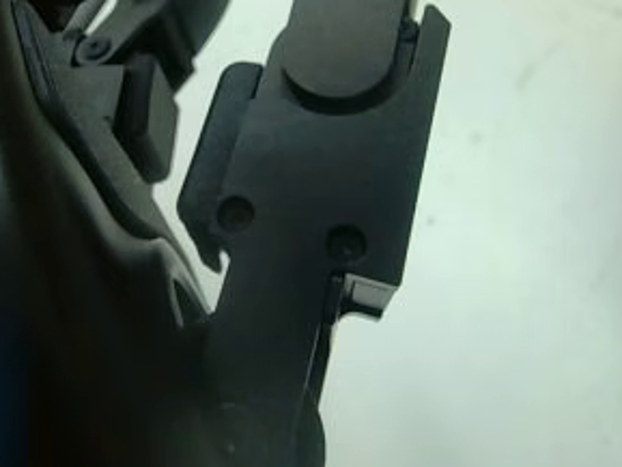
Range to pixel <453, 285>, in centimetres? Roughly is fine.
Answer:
25 cm.
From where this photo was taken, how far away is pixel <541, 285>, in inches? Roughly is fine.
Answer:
9 in.
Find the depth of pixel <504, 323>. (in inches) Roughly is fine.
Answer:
9 in.
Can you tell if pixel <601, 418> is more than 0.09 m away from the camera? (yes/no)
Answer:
Yes.
